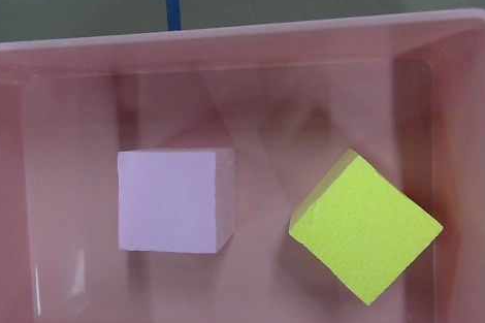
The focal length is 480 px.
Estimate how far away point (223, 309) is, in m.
0.349
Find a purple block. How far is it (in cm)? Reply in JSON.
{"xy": [178, 197], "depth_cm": 28.7}
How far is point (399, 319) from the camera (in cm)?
32.7
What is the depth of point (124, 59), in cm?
30.3
